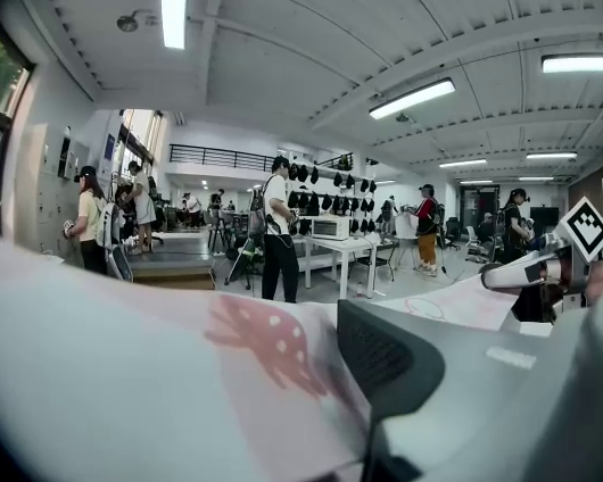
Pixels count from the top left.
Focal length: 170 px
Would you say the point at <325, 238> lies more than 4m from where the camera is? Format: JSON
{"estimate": false}
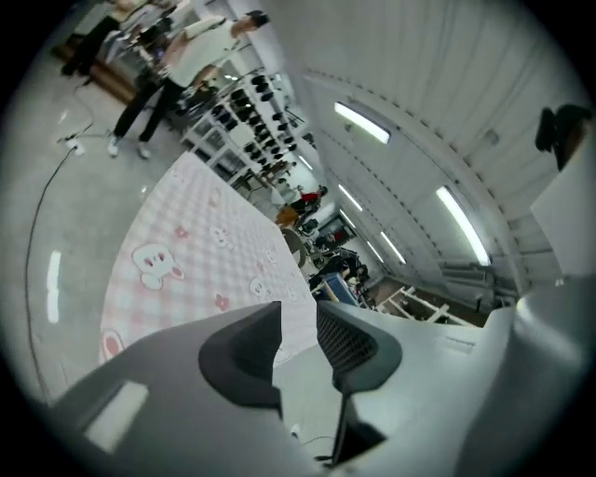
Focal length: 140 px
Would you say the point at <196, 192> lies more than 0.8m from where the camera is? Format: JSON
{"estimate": false}
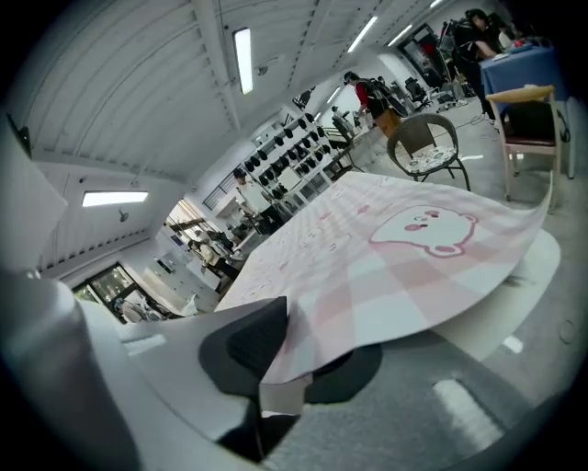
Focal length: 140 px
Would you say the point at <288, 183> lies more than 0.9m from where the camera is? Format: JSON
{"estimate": true}
